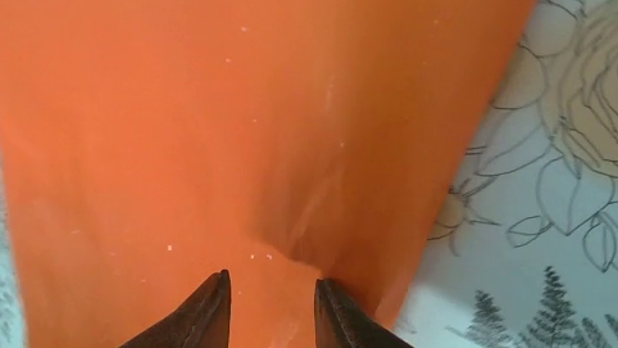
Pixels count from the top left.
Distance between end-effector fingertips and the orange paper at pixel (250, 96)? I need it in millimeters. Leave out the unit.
63
